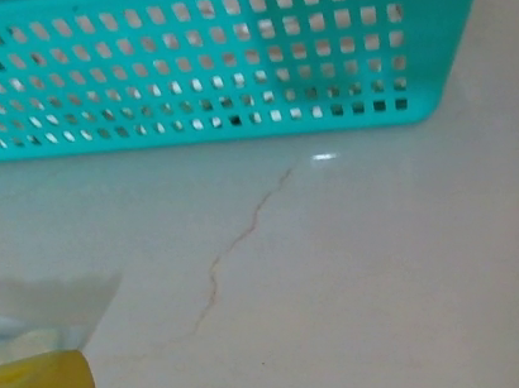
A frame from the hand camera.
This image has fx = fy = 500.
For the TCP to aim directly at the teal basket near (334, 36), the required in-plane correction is 0.1 centimetres left and 4.1 centimetres up.
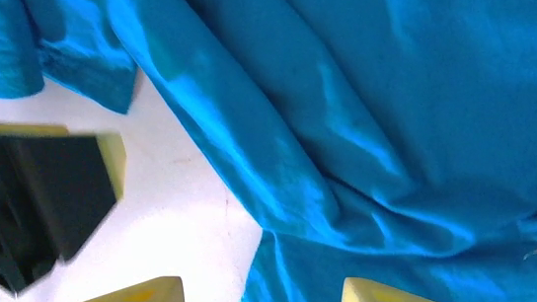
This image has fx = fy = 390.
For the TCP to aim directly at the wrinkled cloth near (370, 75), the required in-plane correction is 5.4 centimetres right and 2.1 centimetres up.
